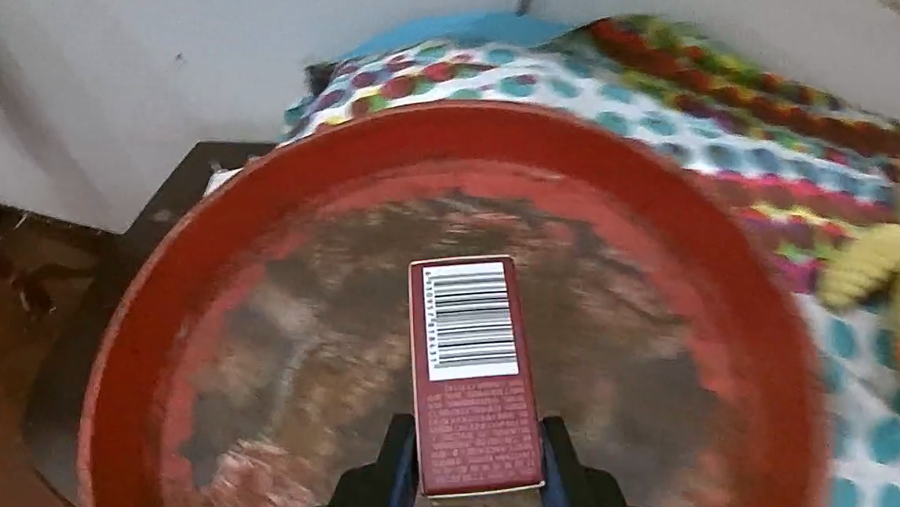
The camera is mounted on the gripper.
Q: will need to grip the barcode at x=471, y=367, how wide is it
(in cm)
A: About 2.1 cm, judging by the image.
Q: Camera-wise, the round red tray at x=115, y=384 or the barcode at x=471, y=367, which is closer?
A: The barcode.
